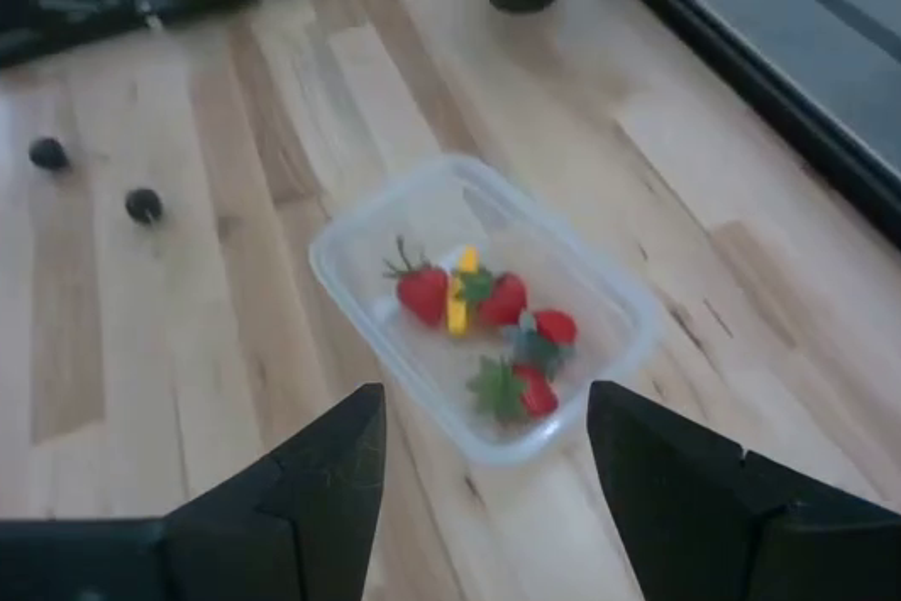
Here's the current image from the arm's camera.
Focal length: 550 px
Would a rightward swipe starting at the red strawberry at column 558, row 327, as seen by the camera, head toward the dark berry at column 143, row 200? No.
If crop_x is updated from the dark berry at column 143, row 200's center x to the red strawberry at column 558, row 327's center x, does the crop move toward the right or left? Right.
